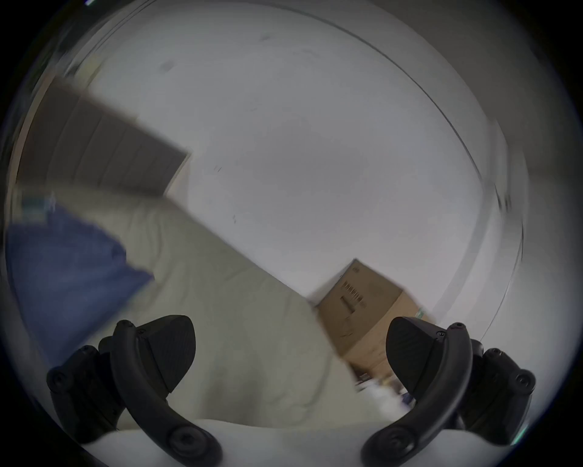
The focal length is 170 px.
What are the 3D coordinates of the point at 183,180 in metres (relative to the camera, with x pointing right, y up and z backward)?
(-0.833, 0.414, -1.121)

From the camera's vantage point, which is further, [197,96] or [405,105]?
[405,105]

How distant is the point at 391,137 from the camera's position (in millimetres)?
1238

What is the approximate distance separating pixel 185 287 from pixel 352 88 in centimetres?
189.4

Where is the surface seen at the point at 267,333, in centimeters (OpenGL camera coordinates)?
(-9.1, -37.9, -58.9)

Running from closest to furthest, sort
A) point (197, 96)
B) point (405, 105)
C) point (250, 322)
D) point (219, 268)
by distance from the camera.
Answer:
point (250, 322)
point (219, 268)
point (197, 96)
point (405, 105)

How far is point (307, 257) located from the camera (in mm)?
1281

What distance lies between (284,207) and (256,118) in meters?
0.745

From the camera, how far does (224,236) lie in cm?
120.1

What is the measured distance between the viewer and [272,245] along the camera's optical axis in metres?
1.244

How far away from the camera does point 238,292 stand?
0.715 metres

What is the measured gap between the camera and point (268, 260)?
125.2 centimetres

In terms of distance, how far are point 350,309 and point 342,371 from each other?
41.5 cm

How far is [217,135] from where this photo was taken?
110.7cm

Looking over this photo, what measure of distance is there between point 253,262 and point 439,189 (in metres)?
1.953

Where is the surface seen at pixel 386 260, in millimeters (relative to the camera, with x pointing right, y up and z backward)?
(828, -228, -1354)

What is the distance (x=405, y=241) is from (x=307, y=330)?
117.3cm

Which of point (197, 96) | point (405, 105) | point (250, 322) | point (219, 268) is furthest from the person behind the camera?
point (405, 105)

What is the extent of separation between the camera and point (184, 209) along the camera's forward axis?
1.115 meters

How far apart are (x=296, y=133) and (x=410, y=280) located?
5.532 feet

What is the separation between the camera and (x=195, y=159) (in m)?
1.112

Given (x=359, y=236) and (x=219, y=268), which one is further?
(x=359, y=236)
